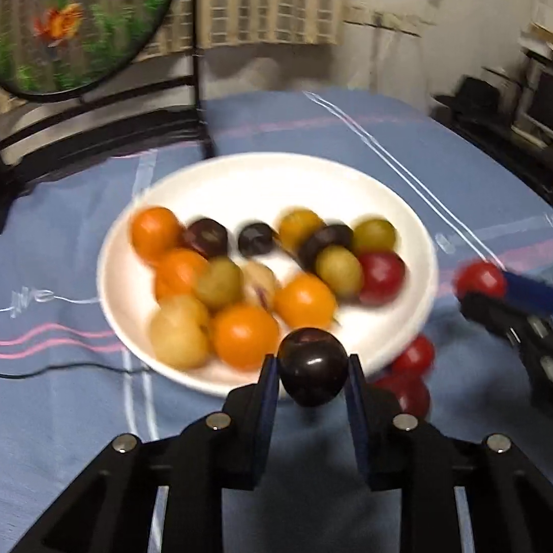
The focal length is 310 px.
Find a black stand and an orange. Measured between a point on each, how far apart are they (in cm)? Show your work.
Black stand: at (60, 158), depth ~ 31.8 cm
Orange: at (243, 330), depth ~ 15.9 cm
Difference in the image plane ~ 38.7 cm
Depth difference = 31.8 - 15.9 = 15.9 cm
Distance = sqrt(difference in the image plane**2 + depth difference**2) = sqrt(38.7**2 + 15.9**2) = 41.8 cm
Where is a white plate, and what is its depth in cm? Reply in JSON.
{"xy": [235, 190], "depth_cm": 29.3}
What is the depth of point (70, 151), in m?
0.322
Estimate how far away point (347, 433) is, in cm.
16.3
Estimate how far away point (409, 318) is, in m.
0.185
